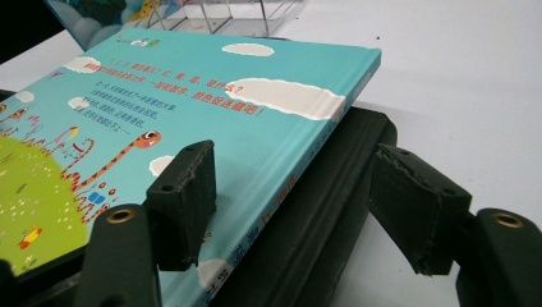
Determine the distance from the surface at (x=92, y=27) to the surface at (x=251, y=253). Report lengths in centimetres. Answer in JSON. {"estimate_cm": 37.7}
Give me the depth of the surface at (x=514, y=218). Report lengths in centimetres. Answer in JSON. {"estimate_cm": 6.3}
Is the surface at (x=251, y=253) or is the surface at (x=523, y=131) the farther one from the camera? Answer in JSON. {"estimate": "surface at (x=523, y=131)"}
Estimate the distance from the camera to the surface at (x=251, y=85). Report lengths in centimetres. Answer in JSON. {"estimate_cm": 16.8}
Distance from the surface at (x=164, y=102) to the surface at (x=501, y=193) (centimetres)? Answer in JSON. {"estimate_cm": 19.8}
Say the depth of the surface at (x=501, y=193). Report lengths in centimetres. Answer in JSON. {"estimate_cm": 14.4}
